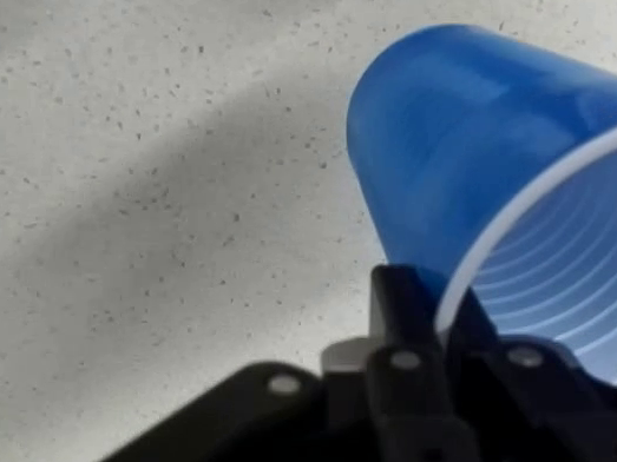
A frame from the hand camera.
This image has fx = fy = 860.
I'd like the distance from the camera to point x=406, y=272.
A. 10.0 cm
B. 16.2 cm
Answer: B
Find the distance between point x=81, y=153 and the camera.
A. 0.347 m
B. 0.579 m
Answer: A
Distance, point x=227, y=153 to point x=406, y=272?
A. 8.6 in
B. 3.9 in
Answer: A
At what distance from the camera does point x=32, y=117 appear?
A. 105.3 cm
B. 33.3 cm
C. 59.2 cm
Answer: B
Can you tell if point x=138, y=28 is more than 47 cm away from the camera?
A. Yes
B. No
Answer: B
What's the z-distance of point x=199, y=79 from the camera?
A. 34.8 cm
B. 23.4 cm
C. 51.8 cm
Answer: A
